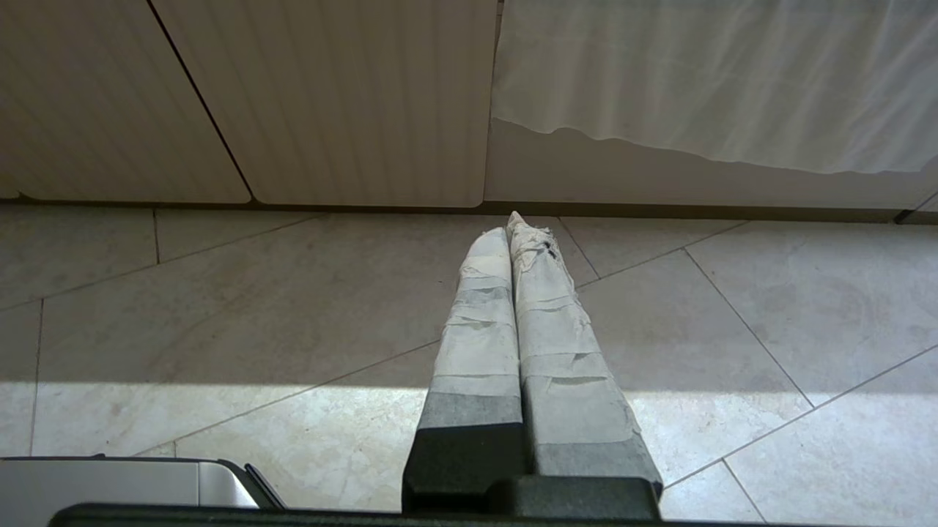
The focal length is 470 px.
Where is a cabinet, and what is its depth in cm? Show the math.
Pixel: (352, 102)
Edges: (207, 103), (489, 103)
Size in the image = 489 - 207 = 282 px
Real size: about 41.9 cm
Distance = focal length * real size / size in the image = 470 * 41.9 / 282 = 69.8 cm
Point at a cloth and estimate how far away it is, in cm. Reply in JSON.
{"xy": [703, 80], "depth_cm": 66.7}
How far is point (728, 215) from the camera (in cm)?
94.5
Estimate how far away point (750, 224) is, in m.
0.956
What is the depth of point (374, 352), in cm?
77.5
